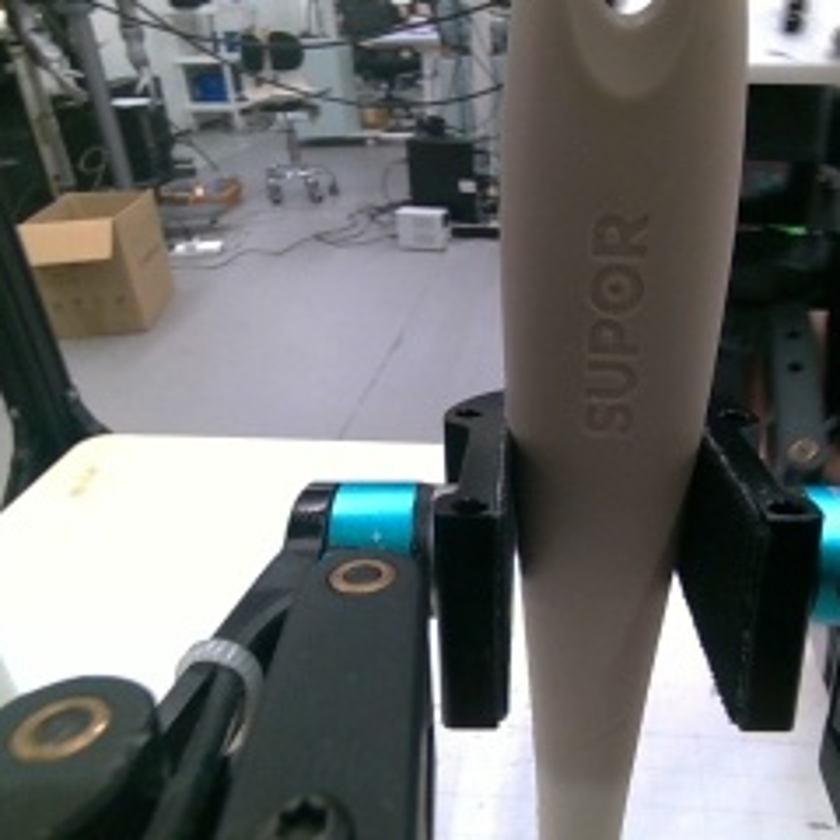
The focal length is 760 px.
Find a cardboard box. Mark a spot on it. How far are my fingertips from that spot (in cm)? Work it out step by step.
Where the fingertips would meet: at (586, 470), depth ≈ 11.4 cm
Cardboard box: at (92, 239), depth ≈ 224.1 cm
Ahead = object depth − fingertip depth = 224.1 − 11.4 = 212.7 cm
Right of the fingertips ≈ -128.4 cm
Down from the fingertips ≈ -54.2 cm
Distance = √(ahead² + right² + down²) = √(212.7² + (-128.4)² + (-54.2)²) = 254.3 cm
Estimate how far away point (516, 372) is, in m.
0.09
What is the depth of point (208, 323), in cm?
248.3
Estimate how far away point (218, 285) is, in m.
2.78
